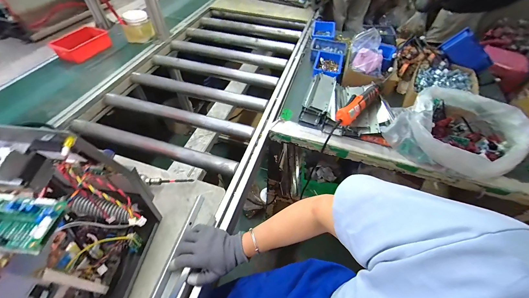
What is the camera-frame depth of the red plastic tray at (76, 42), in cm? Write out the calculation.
Edge pixels: (58, 55), (108, 32)
True span parallel to the image plane ≈ 24.0 cm
Span in the image = √((108 − 58)² + (55 − 32)²) = 55 px
Focal length ≈ 220 px
Depth = focal length × true span / span in the image = 220 × 24.0 / 55 = 96.0 cm
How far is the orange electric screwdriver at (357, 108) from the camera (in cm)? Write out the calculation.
Edge pixels: (377, 84), (338, 123)
True span parallel to the image plane ≈ 16.5 cm
Span in the image = √((377 − 338)² + (123 − 84)²) = 55 px
Depth = focal length × true span / span in the image = 220 × 16.5 / 55 = 66.0 cm
